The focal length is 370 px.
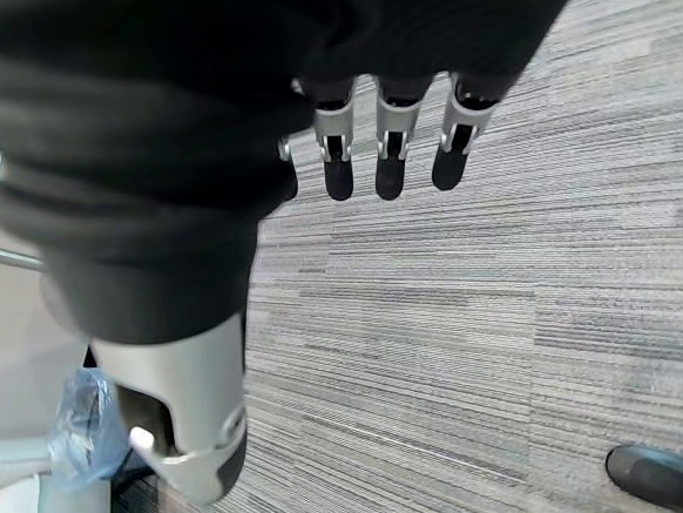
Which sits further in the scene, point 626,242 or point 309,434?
point 309,434

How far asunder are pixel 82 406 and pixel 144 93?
3.250ft

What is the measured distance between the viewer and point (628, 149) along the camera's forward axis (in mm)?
575

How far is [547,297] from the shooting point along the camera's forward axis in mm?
588

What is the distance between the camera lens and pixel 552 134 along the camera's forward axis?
64.3 cm

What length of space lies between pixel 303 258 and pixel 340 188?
72.0 cm

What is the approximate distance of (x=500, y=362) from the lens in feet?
1.974

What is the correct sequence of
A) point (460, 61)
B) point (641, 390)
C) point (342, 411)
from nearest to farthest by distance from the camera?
1. point (460, 61)
2. point (641, 390)
3. point (342, 411)

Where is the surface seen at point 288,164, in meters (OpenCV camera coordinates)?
(-0.010, -0.018, 0.073)

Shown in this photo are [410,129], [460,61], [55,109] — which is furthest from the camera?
[410,129]

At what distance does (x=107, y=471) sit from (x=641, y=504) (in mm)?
949

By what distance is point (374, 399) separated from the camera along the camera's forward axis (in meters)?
0.706

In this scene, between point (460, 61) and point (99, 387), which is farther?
point (99, 387)

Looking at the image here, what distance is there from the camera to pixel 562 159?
24.51 inches

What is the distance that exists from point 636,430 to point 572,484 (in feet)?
0.367

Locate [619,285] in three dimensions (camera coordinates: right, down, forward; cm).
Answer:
(39.2, 4.2, 54.4)

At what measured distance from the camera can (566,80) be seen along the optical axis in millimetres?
651

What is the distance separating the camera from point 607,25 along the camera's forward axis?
637 mm

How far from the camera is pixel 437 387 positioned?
646 mm

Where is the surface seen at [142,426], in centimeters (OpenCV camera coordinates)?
(-4.2, 3.6, 7.5)

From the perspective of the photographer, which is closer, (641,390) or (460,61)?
(460,61)

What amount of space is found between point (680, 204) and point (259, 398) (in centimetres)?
84.6

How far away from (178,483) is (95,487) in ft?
3.575
